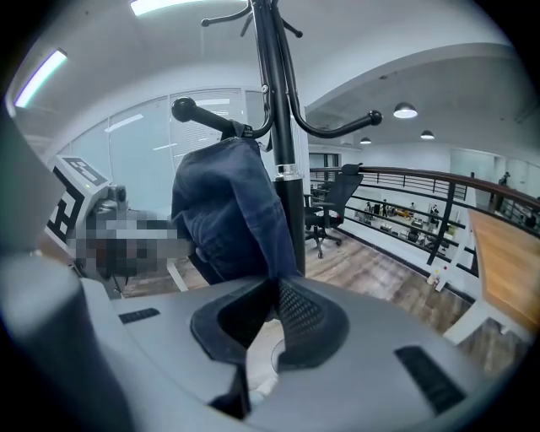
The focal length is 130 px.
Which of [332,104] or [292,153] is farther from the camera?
[332,104]

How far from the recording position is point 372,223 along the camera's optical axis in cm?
215.5

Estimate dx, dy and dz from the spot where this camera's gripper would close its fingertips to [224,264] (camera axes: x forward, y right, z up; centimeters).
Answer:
(0.5, -3.9, 0.4)

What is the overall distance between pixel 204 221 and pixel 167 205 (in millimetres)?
2000

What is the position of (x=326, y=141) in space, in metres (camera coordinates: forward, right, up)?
(4.248, 2.091, 2.746)

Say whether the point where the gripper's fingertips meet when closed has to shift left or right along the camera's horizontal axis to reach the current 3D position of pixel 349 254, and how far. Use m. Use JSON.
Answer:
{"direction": "right", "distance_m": 0.941}

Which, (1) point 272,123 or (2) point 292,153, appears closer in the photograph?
(1) point 272,123

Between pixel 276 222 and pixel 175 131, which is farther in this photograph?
pixel 175 131

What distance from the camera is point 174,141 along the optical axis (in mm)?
1340

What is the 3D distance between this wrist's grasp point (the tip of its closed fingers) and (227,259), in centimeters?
3.6

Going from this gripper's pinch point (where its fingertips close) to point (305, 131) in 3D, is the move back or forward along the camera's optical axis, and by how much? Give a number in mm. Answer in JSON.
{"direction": "forward", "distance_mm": 52}

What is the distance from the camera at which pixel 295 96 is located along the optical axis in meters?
0.139

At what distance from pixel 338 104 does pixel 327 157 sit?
2.836 meters

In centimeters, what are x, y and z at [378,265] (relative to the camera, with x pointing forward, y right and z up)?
(106.4, 113.5, -55.8)

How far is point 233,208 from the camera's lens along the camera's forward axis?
10.5 cm

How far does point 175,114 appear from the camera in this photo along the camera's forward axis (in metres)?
0.075

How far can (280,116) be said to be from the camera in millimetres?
145

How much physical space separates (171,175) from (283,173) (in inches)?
76.53

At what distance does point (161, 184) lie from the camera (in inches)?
55.70

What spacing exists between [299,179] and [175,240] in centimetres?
17.2

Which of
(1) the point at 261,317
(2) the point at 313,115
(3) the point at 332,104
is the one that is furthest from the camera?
(2) the point at 313,115

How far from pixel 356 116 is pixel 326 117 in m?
0.948

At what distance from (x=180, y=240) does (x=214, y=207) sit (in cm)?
5.8

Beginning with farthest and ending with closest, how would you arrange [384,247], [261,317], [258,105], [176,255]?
[258,105], [384,247], [176,255], [261,317]

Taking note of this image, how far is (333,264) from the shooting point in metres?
1.255

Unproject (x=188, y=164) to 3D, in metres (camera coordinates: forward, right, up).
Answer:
(0.109, -0.083, 0.048)

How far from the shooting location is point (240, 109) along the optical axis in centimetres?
153.9
